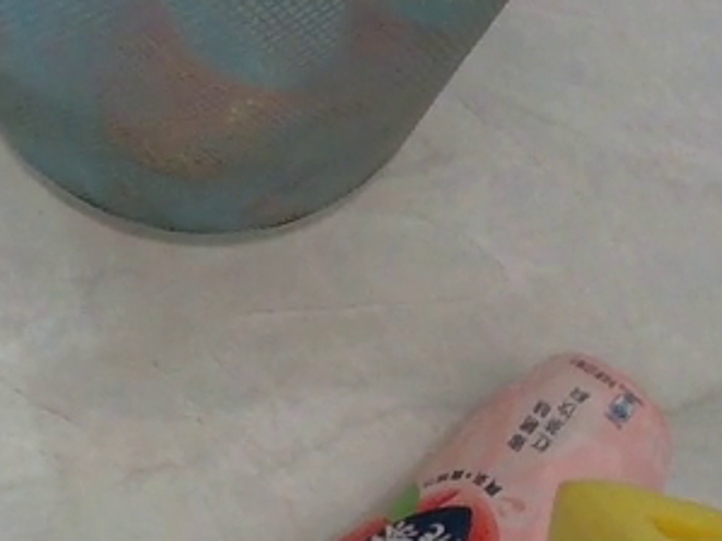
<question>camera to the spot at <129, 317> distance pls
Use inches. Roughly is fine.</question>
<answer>15</answer>
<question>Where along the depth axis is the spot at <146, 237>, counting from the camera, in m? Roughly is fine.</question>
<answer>0.39</answer>
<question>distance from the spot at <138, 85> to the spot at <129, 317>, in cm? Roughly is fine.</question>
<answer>13</answer>
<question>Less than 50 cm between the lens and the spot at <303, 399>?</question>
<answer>yes</answer>
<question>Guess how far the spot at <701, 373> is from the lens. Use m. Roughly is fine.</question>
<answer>0.43</answer>
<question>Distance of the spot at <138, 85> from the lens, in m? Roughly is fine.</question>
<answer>0.28</answer>
